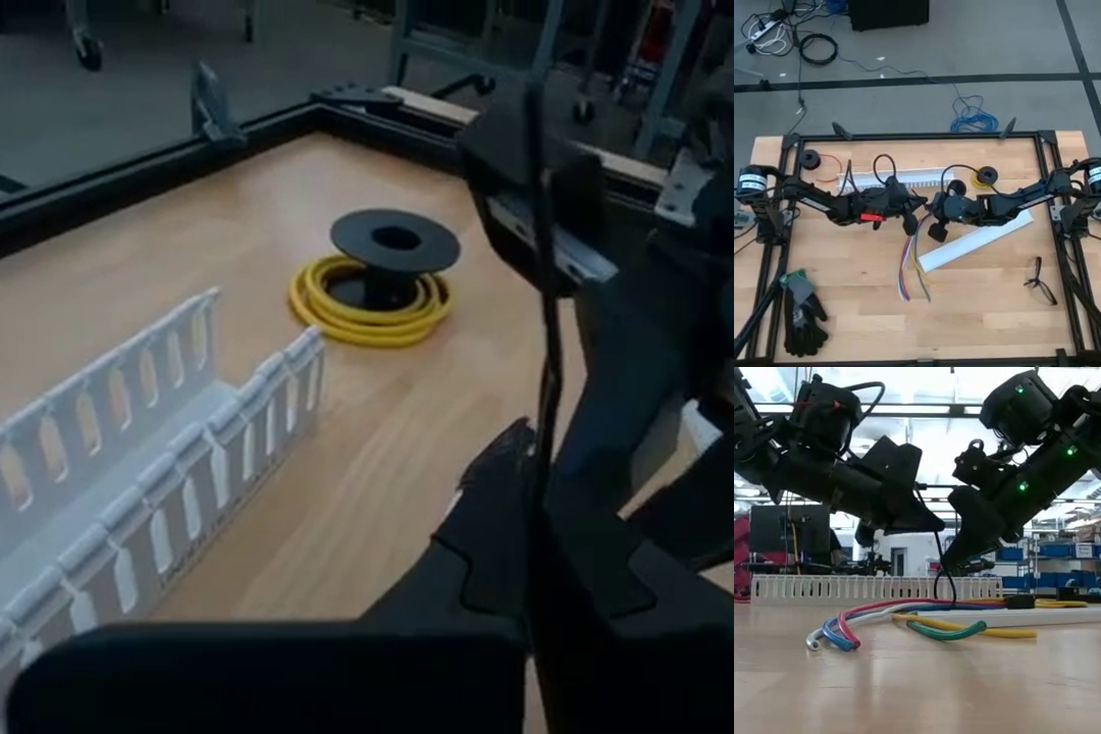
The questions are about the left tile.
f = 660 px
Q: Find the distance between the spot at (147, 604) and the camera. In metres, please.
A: 0.202 m.
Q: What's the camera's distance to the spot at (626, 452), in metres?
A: 0.129 m.
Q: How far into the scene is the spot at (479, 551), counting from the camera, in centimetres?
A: 7.1 cm.
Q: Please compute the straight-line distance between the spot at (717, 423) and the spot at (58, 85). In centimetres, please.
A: 312.3 cm.
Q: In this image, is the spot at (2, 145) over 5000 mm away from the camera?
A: No.
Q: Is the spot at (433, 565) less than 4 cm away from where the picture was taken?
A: No.
